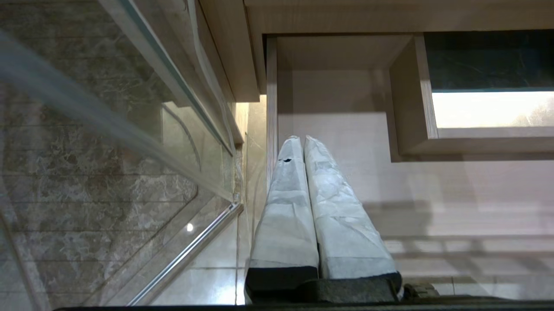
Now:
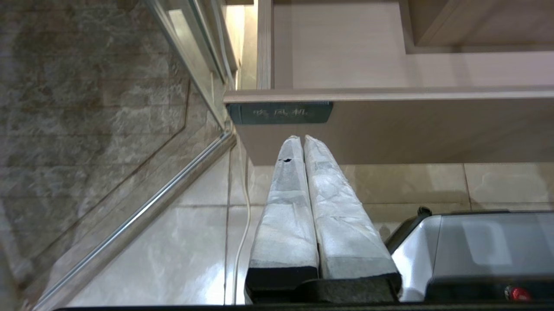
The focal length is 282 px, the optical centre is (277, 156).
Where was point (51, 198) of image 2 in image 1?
[80, 261]
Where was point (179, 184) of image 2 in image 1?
[193, 250]
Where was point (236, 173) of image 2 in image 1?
[243, 237]
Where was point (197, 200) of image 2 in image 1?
[209, 263]
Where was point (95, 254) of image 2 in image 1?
out of view
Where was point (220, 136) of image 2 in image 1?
[230, 207]
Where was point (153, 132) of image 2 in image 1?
[169, 200]
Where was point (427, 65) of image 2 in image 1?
[410, 172]
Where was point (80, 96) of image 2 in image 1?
[102, 165]
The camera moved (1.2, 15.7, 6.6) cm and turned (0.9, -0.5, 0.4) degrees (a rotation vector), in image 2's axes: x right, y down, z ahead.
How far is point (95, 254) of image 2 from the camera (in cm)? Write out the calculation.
Match in image 1: out of view, so can't triangulate
Depth by eye: about 47.7 cm
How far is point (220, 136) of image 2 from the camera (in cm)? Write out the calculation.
Match in image 1: (230, 207)
Lens distortion: small
Without the rotation = (230, 207) rotated by (-0.9, 0.5, -0.4) degrees = (233, 212)
Parallax in y = 212 - 136 = 76 px
Pixels from centre = 212 - 156 = 56 px
Depth = (focal length * move down - pixels from centre * move ahead) / parallax = (282 * 15.7 - 56 * 6.6) / 76 = (4427.4 - 369.6) / 76 = 4057.8 / 76 = 53.4 cm
